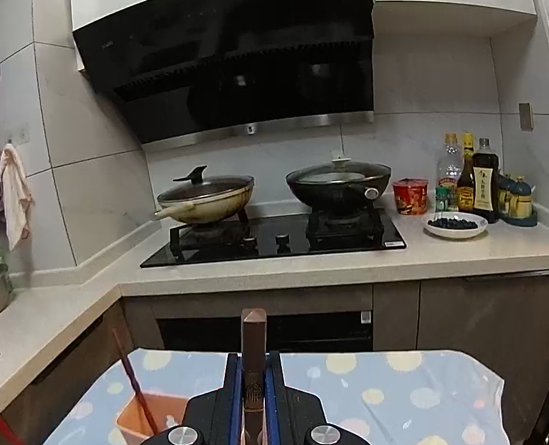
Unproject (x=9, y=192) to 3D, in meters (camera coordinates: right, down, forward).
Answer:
(-0.775, -0.121, 0.867)

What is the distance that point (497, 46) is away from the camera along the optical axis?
42.68 inches

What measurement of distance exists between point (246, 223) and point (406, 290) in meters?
0.626

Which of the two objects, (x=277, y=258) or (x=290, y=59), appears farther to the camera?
(x=290, y=59)

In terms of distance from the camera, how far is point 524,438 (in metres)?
0.917

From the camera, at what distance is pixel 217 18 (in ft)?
3.006

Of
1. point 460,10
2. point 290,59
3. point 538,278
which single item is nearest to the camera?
point 538,278

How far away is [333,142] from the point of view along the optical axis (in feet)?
4.383

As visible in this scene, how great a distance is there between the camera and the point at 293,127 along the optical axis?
131.5cm

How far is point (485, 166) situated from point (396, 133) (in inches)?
15.23

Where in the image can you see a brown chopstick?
(254, 380)

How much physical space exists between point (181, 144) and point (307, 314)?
2.798 feet

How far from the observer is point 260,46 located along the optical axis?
964mm

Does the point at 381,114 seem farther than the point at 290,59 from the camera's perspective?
Yes

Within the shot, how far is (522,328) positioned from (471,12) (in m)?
0.927

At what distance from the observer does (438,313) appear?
32.94 inches

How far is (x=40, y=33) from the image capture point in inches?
32.06

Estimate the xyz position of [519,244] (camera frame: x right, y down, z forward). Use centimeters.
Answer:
(67.0, 3.3, 83.3)
